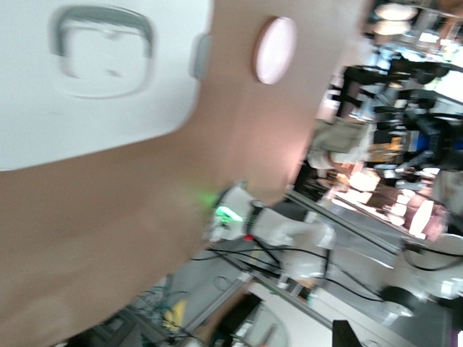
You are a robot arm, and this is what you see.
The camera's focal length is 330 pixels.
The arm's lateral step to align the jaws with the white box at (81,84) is 19 centimetres to the left.
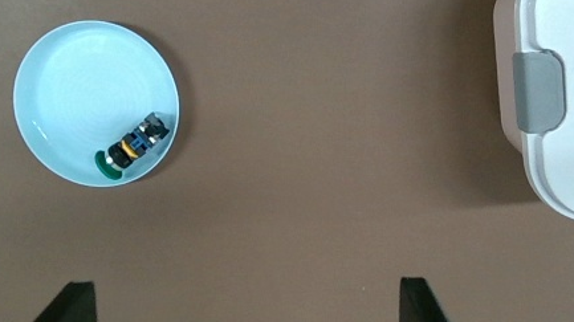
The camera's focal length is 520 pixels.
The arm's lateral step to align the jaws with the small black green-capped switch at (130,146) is 15 centimetres to the left.
